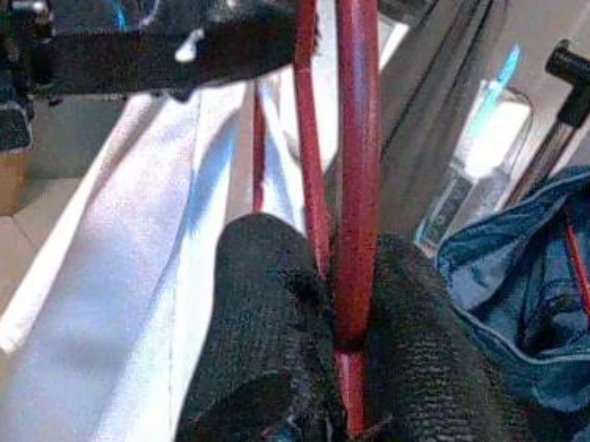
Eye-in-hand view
Question: What's the distance from my viewpoint to the surface at (570,307)? No need to be exact.
Answer: 53 cm, roughly.

Question: Could you estimate how far the surface at (182,74) is from the camera? No need to be exact.
Answer: Close to 15 cm.

Question: Can you estimate how far the surface at (570,307) is from the surface at (182,74)? No need to be exact.
Answer: About 47 cm.

Question: how far away is the surface at (540,281) from the camera in this shot
No need to be exact.
Answer: The surface at (540,281) sits about 58 cm away.

Question: Distance of the surface at (313,297) relative to the surface at (111,59)? No need to be exact.
Answer: approx 9 cm

Question: I want to know how far the surface at (253,37) is from the camera. No need to be exact.
Answer: It's 15 cm away.

Question: please estimate depth for the surface at (272,397)
No need to be exact.
Answer: Roughly 6 cm.

Question: Can you tell how far the surface at (313,297) is from the camera? No need to be exact.
Answer: Estimated at 7 cm.

